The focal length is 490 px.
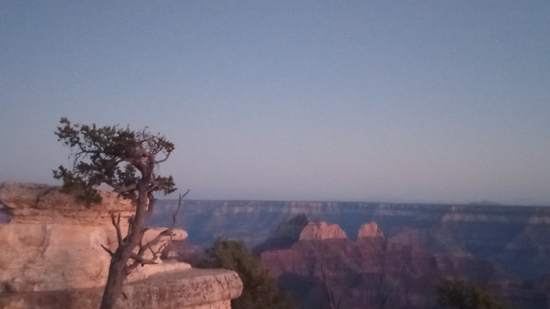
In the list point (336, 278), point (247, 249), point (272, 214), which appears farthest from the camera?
point (272, 214)

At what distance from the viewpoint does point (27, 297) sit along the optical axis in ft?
21.9

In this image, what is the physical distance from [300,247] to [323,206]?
30.7 metres

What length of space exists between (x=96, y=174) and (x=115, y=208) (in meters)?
0.90

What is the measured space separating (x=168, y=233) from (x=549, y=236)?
5377 centimetres

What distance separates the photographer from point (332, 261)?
4041 cm

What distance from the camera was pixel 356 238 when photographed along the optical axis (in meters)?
49.7

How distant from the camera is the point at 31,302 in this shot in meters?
6.68

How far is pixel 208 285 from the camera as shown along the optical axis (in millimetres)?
8583

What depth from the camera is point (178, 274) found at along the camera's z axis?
29.3 feet

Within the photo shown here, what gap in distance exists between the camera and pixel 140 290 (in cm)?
750

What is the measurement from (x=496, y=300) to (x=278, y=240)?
39.9 metres

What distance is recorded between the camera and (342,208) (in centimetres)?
7454

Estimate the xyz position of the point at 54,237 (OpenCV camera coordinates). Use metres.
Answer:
(-3.40, 1.30, 7.53)

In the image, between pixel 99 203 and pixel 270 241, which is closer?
pixel 99 203

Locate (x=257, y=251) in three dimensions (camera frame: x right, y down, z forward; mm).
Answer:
(-1512, 8582, 42878)

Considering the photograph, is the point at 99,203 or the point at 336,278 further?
the point at 336,278

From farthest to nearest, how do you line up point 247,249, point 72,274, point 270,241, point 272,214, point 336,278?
point 272,214
point 270,241
point 336,278
point 247,249
point 72,274

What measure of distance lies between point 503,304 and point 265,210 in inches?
2537

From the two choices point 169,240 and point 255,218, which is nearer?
point 169,240

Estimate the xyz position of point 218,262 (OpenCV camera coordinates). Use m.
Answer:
(-1.56, 3.00, 13.42)

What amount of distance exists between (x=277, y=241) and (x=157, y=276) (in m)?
40.3

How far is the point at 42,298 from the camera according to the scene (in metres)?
6.78
